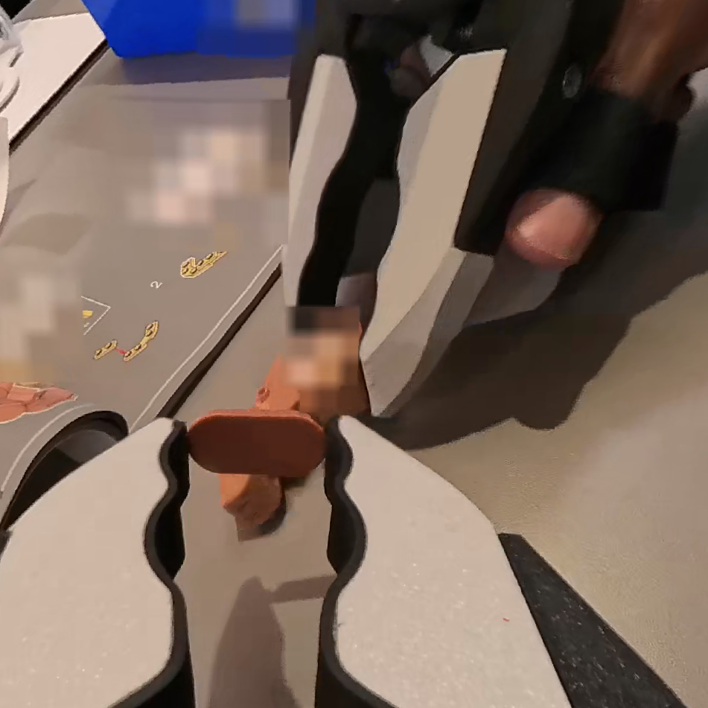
the grey table located at (705, 613) depth estimate (metres): 0.146
farthest of pixel (635, 439) and pixel (157, 566): pixel (635, 439)
pixel (369, 150) depth estimate (metres): 0.195
